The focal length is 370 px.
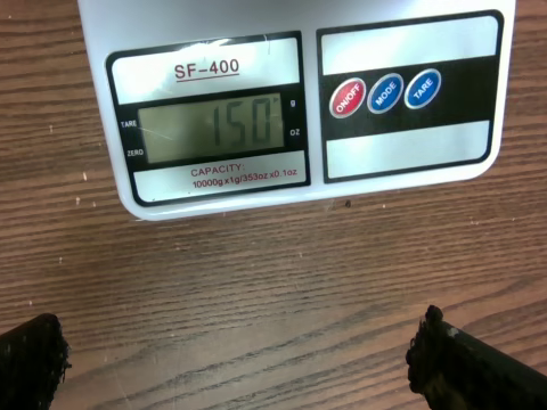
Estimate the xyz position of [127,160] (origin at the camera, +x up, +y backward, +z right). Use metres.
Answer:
(0.017, -0.133, -0.054)

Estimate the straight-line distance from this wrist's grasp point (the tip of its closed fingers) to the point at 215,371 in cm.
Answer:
9.1

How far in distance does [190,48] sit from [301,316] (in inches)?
4.83

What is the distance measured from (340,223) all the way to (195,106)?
80mm

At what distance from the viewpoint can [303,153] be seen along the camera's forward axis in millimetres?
142

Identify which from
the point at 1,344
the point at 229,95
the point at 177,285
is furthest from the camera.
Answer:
the point at 177,285

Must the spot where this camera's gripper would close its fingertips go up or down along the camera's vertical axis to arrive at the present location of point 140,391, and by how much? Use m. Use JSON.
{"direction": "down", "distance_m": 0.054}

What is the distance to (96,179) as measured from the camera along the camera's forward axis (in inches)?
5.86

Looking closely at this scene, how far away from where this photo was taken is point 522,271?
183 millimetres

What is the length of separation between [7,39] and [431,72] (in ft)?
0.530

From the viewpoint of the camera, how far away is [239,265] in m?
0.164

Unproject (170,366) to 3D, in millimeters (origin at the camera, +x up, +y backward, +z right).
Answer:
(-75, -169, -48)

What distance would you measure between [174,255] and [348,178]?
0.263 ft

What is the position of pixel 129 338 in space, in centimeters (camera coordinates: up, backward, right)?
(-6.1, -16.3, -6.6)

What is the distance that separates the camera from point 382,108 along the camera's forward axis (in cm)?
14.1

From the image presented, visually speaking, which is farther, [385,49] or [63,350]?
[385,49]

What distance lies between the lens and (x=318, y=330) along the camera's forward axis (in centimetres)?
17.5

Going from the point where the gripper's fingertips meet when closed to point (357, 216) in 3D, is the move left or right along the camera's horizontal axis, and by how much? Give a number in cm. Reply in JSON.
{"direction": "right", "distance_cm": 4.5}

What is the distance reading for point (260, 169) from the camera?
0.464 ft

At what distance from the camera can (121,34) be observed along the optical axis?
0.120 meters

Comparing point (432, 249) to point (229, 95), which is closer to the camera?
point (229, 95)

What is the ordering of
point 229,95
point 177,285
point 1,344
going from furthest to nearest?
1. point 177,285
2. point 229,95
3. point 1,344

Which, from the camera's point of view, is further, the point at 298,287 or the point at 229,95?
the point at 298,287

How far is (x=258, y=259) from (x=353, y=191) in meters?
0.051

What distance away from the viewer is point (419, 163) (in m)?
0.150

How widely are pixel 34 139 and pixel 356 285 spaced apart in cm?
15.2

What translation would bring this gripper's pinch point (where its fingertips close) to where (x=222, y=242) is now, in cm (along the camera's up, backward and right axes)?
(1.8, -6.6, -1.5)
